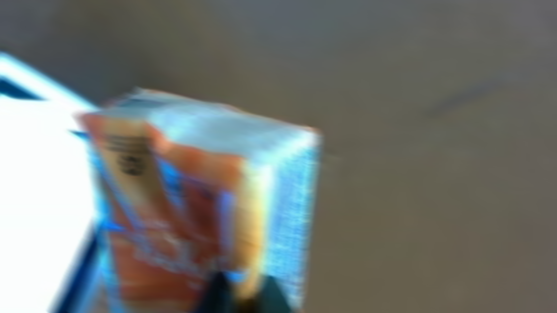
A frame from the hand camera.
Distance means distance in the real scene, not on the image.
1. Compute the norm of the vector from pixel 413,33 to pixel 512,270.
Approximately 150 millimeters.
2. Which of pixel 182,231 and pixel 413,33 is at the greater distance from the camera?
Pixel 413,33.
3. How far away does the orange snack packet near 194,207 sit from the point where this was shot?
Approximately 92 millimeters.
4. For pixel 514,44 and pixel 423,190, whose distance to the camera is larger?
Pixel 423,190.
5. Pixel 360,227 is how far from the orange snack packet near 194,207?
Approximately 173 millimeters.
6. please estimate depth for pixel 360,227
Approximately 250 millimeters.
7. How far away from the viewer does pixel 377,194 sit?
Approximately 231 millimeters.
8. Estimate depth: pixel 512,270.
Approximately 242 millimeters.
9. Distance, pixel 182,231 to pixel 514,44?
Approximately 141 millimeters.
